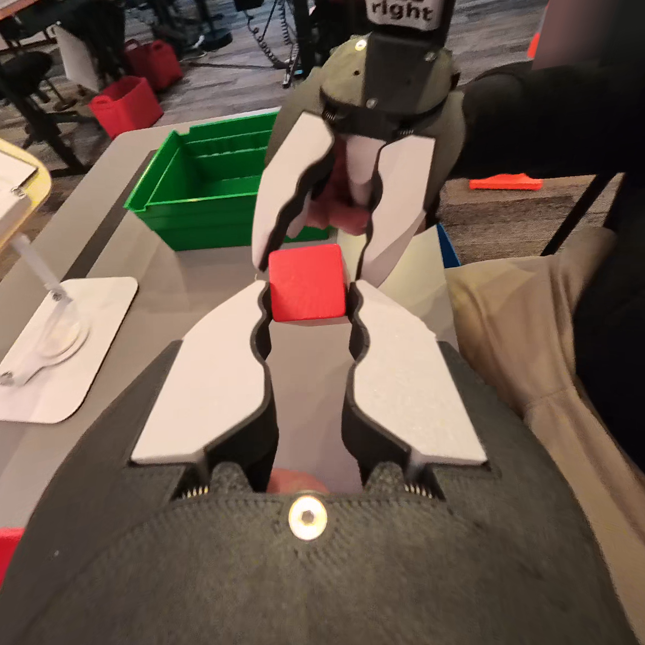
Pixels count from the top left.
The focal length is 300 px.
- what is distance of the spot at pixel (x=492, y=11) to the camera
Use cm. Roughly is fine.
= 250
- For my depth test, please say which of the spot at pixel (x=398, y=189) and the spot at pixel (x=10, y=395) is the farther object.
= spot at pixel (x=10, y=395)
- Which of the spot at pixel (x=279, y=482) and the spot at pixel (x=128, y=109) is the camera farther from?
= spot at pixel (x=128, y=109)
